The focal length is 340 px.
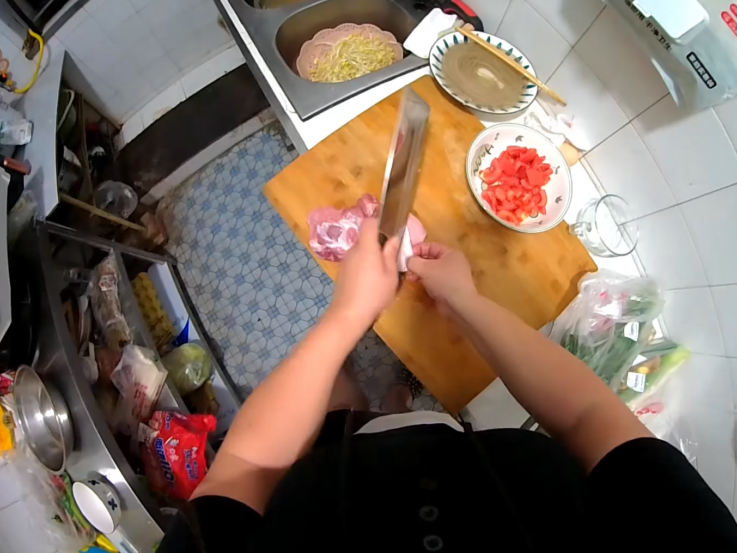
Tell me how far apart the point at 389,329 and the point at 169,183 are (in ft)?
4.445

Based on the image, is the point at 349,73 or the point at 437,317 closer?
the point at 437,317

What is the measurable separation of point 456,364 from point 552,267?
0.751 ft

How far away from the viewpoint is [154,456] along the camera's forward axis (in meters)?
0.661

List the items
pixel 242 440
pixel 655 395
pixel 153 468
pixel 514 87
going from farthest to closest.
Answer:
1. pixel 153 468
2. pixel 514 87
3. pixel 655 395
4. pixel 242 440

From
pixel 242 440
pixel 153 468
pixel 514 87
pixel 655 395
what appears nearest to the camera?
pixel 242 440

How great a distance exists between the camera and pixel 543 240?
503 millimetres

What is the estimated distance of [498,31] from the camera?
0.515 metres

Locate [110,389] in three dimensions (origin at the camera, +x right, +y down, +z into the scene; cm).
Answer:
(-76.6, 31.6, 72.7)

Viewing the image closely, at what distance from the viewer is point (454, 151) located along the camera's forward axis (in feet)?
1.704

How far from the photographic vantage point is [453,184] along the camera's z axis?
20.23 inches

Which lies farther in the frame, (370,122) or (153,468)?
(153,468)

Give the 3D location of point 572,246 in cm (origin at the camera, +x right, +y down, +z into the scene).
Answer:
(35.0, -5.4, 50.3)

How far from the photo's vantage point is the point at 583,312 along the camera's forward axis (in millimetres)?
400

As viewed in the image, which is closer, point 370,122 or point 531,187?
point 531,187

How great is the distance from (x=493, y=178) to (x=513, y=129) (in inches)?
3.76

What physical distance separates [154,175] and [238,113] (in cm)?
48.0

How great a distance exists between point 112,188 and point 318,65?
3.184ft

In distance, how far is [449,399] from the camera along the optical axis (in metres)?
0.492

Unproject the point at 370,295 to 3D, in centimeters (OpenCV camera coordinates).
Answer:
(0.2, 2.0, 36.3)

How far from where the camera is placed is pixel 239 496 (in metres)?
0.220

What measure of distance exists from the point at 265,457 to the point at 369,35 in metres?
0.865

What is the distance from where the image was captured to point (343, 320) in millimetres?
355
